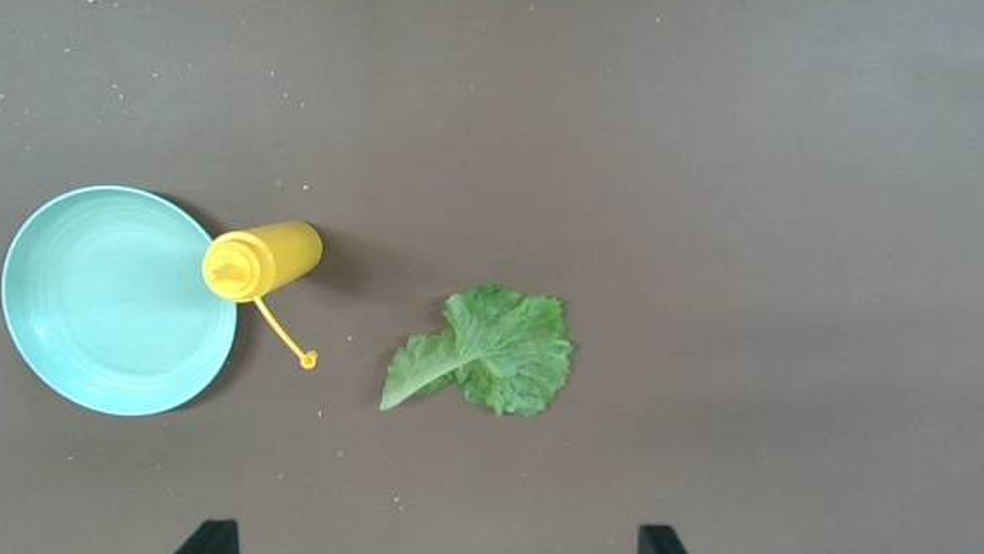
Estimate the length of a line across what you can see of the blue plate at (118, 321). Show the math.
Physical size ≈ 19.6 cm
Edge pixels: (75, 192), (157, 410)
Apparent size = √((157 − 75)² + (410 − 192)²) = 233 px
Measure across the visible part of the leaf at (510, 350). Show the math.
Physical size ≈ 14.5 cm
Edge pixels: (404, 346), (571, 353)
Apparent size = √((571 − 404)² + (353 − 346)²) = 167 px
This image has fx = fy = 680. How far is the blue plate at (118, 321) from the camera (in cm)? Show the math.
Distance = focal length × physical size / apparent size = 680 × 19.6 / 233 = 57.2 cm
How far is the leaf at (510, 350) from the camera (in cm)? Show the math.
Distance = focal length × physical size / apparent size = 680 × 14.5 / 167 = 59.0 cm
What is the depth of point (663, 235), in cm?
58.5
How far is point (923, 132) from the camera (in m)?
0.569
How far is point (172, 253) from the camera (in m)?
0.579
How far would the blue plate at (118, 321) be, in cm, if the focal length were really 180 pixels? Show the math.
Distance = focal length × physical size / apparent size = 180 × 19.6 / 233 = 15.1 cm
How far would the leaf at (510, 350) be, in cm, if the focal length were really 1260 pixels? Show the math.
Distance = focal length × physical size / apparent size = 1260 × 14.5 / 167 = 109.4 cm
